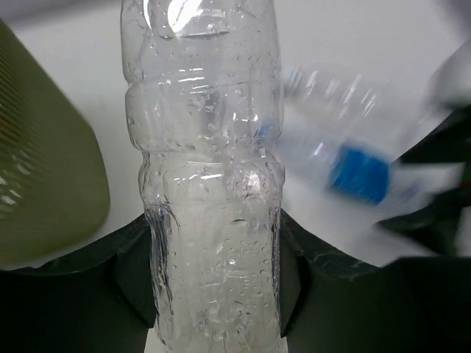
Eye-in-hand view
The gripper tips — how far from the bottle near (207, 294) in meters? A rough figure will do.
approx. 0.04 meters

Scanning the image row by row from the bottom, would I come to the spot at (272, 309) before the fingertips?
yes

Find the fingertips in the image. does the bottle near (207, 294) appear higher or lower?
lower

